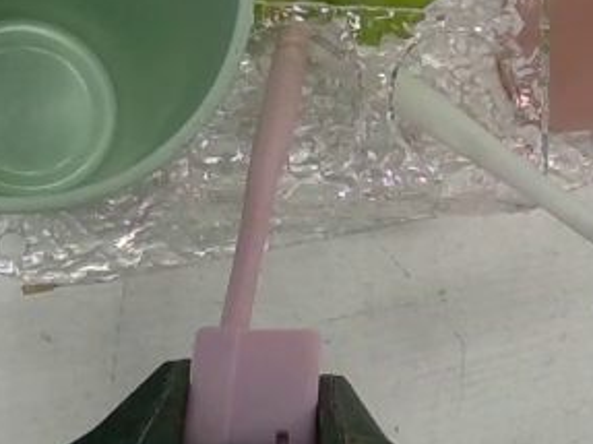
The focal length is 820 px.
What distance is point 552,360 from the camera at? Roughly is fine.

32 centimetres

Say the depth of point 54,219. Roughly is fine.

27 centimetres

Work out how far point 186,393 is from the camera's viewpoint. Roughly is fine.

13 centimetres

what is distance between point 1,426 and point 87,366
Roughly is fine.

3 centimetres

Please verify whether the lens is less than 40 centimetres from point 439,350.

yes

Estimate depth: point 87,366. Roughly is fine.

27 centimetres

